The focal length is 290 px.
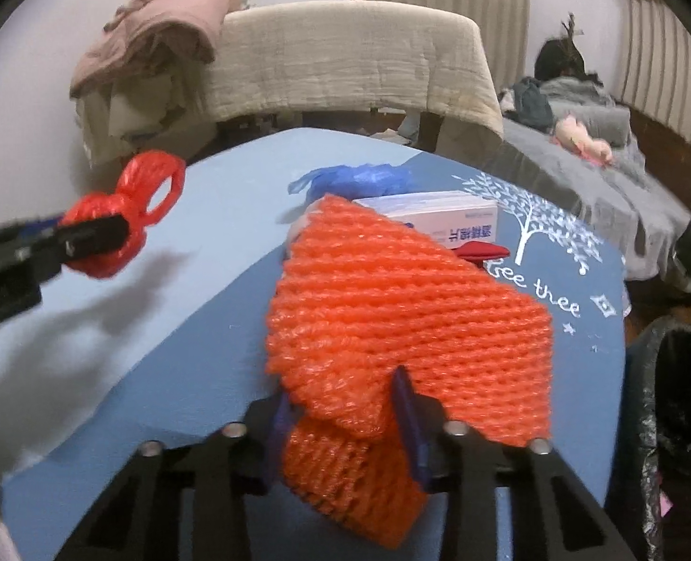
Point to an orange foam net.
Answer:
(406,299)

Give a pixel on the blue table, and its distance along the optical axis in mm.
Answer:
(192,243), 231 mm

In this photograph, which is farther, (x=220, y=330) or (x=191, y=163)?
(x=191, y=163)

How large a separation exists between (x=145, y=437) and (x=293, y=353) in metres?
0.10

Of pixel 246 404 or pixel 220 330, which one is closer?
pixel 246 404

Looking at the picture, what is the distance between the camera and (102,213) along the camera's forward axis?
0.11 m

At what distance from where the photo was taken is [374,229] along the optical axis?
0.397 feet

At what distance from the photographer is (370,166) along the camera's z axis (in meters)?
0.23

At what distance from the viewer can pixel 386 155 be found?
38.1cm

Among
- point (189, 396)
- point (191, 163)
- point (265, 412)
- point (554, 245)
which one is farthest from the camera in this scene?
point (191, 163)

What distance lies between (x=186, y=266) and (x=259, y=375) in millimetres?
121

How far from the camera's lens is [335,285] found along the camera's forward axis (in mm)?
112

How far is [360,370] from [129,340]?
0.522ft

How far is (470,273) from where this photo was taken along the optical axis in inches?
4.93

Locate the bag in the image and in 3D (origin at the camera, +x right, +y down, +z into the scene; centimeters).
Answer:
(103, 214), at (-12.4, -3.7, 10.8)

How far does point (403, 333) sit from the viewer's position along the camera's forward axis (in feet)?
0.37

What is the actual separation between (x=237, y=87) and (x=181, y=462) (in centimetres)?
69.9

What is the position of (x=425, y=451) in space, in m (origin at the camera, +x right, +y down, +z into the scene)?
(0.022, 0.046, 0.068)

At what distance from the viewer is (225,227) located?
0.816 feet

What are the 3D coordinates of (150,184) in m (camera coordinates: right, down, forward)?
(-0.111, -0.057, 0.133)
